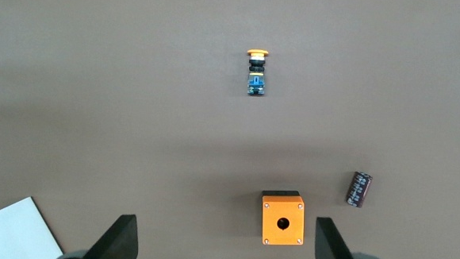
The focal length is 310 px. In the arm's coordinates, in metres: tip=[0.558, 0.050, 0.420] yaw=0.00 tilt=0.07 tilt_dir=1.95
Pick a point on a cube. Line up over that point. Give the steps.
Cube: pixel (282, 218)
Going straight down, the gripper lands at: (247, 133)
Offset right in the image ~ 0.062 m
Offset up in the image ~ -0.146 m
Image right, in the arm's axes = (cos(yaw), sin(yaw)) = (cos(0.00), sin(0.00)) = (1.000, 0.000)
Image up, in the arm's axes = (-sin(yaw), cos(yaw)) = (0.000, 1.000)
Move = offset right * image right + offset up * image up = 0.062 * (1.000, 0.000) + (-0.146) * (0.000, 1.000) = (0.062, -0.146) m
New position = tip + move = (0.558, 0.050) + (0.062, -0.146) = (0.620, -0.096) m
Length of the move = sqrt(0.062**2 + (-0.146)**2) = 0.159 m
Already lined up (within 0.02 m)? 0.159 >= 0.02, so no
